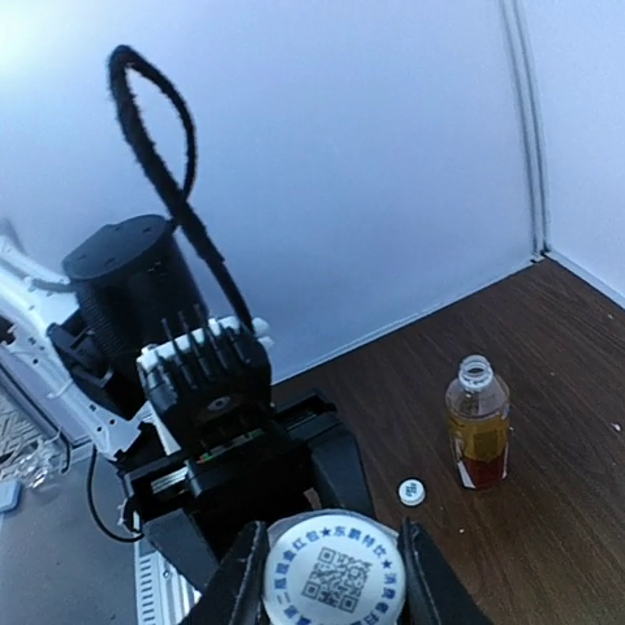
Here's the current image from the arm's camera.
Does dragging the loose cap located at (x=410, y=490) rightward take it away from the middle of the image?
yes
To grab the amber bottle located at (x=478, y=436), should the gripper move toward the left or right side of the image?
right
